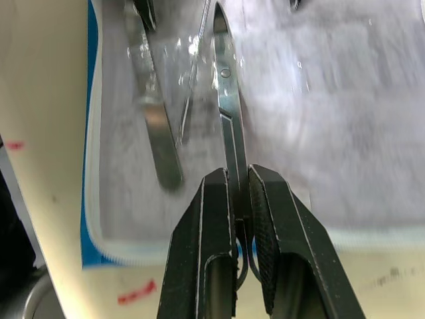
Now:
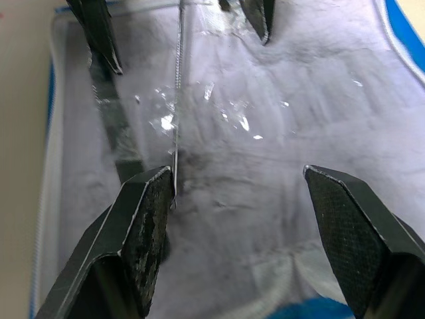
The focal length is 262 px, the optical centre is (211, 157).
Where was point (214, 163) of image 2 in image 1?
hidden
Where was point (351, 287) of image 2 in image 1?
on the gripper
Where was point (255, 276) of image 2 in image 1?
hidden
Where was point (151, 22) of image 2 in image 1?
out of view
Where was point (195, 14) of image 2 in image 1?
out of view
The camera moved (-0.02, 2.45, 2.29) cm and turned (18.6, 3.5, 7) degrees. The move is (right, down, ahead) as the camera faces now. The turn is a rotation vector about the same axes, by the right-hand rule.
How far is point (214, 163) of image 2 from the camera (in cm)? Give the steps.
In image 1: hidden, so can't triangulate
Depth by eye ~ 10.9 cm
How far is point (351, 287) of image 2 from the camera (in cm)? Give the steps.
In image 1: it moves with the camera, so can't triangulate
Depth by eye ~ 6.9 cm
